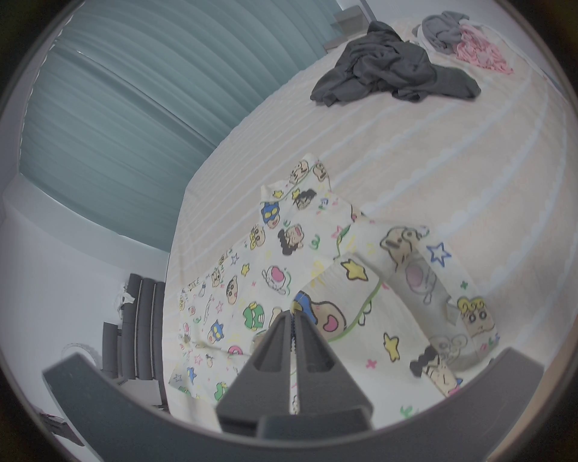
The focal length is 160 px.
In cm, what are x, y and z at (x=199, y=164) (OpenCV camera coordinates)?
(-85.0, -63.4, 129.0)

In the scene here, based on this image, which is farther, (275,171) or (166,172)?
(166,172)

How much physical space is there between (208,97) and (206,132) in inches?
11.64

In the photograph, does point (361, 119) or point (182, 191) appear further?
point (182, 191)

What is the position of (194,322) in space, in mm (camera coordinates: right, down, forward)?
(-231, 224, 313)

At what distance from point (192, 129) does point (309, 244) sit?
1.468 metres

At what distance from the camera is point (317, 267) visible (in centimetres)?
19.9

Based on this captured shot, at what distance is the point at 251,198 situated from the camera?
0.382 metres

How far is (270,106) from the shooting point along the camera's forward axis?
2.225 ft

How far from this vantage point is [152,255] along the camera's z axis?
1667 mm

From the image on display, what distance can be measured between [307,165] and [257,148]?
1.052 feet

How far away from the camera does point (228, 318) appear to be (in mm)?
265

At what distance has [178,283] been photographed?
19.52 inches

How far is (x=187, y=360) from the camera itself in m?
0.273

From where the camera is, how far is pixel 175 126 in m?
0.960

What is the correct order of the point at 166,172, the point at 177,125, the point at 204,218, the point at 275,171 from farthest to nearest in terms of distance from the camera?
the point at 166,172
the point at 177,125
the point at 204,218
the point at 275,171

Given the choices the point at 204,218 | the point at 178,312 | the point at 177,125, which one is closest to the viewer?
the point at 178,312

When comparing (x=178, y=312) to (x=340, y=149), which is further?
(x=178, y=312)

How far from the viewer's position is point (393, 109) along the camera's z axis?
0.222m

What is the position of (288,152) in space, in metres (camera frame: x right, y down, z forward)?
(-0.001, -0.199, 0.370)

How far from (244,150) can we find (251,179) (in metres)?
0.250

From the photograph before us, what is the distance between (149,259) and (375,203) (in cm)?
243.5

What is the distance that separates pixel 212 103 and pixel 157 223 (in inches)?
62.06
